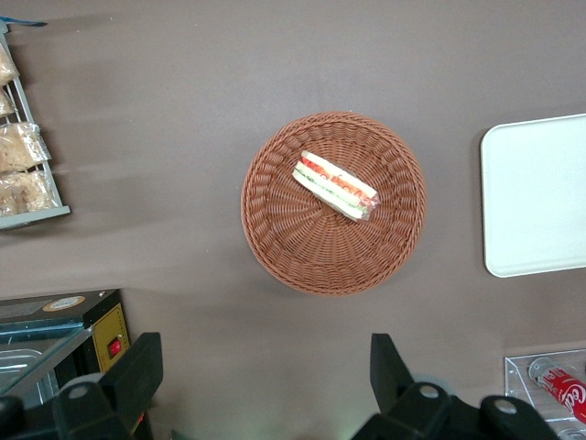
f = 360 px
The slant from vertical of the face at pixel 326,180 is 45 deg.
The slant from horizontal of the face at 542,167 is 0 deg.
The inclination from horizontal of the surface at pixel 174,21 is 0 deg.
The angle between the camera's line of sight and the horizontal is 81 deg.
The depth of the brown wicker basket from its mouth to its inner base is 4.6 cm.
